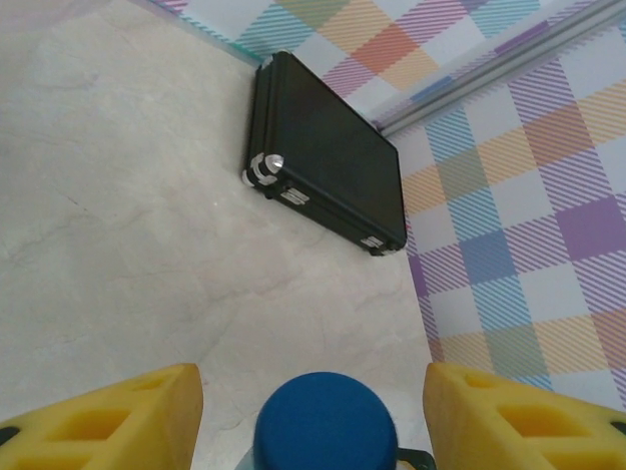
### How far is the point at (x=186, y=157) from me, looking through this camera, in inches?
17.1 in

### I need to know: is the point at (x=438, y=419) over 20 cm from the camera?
No

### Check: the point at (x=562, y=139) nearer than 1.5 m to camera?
Yes

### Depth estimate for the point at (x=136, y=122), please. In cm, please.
39.9 cm

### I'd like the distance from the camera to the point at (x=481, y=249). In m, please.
0.760 m

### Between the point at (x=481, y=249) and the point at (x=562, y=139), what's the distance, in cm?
23.6 cm

